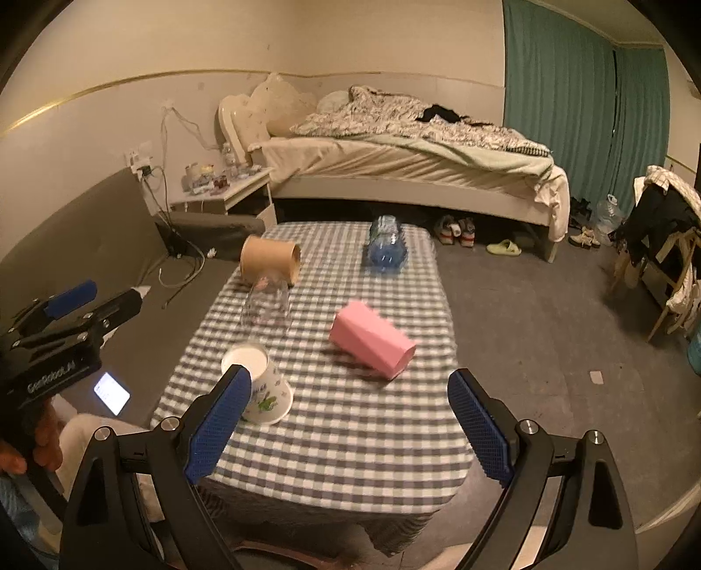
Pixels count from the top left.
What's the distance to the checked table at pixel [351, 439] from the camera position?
Approximately 26.5 centimeters.

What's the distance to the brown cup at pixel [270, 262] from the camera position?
Approximately 42.6 centimeters.

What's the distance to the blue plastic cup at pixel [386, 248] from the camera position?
Approximately 47.1 centimeters.

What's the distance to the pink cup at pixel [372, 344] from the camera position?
Approximately 30.8 centimeters.

